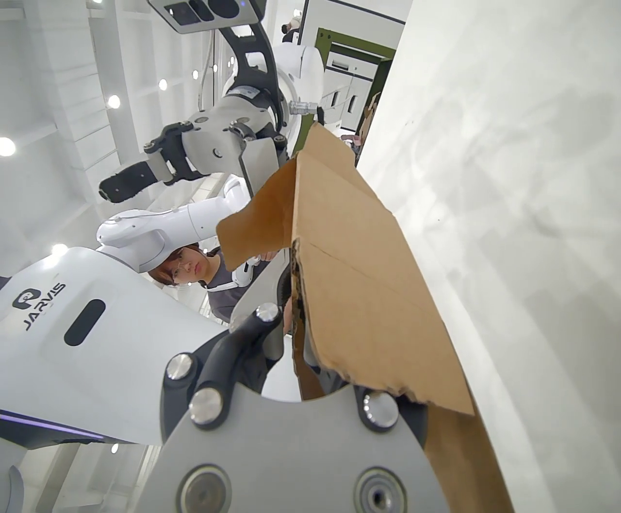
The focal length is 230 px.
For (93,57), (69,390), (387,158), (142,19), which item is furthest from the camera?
(142,19)

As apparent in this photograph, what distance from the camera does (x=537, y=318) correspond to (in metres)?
0.155

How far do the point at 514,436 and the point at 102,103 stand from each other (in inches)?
238.69

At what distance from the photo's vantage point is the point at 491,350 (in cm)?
18.8

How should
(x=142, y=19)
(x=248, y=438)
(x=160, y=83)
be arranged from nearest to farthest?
(x=248, y=438) < (x=142, y=19) < (x=160, y=83)

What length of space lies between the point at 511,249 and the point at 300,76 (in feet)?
0.894

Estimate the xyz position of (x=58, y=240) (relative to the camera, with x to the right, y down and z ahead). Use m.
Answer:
(-4.034, -0.046, 3.564)

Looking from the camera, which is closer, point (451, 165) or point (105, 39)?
point (451, 165)

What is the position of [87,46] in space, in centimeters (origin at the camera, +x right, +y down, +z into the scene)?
(-359.7, -327.9, 341.5)

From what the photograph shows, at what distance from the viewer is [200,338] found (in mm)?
400

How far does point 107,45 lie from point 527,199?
20.073 feet

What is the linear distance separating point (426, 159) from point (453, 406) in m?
0.336

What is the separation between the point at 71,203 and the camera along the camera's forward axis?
12.529ft

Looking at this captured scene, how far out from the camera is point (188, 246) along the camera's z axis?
93.9 cm

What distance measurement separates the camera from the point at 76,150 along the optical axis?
3696 mm

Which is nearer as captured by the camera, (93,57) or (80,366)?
(80,366)

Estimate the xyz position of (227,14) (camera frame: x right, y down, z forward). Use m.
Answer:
(-0.046, -0.140, 0.133)

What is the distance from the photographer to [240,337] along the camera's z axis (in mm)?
74

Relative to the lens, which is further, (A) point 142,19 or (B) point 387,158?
(A) point 142,19

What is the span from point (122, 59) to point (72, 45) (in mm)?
814

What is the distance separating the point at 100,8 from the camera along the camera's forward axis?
3.317 m

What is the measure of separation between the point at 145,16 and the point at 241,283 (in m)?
6.165

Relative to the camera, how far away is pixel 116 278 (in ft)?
1.203
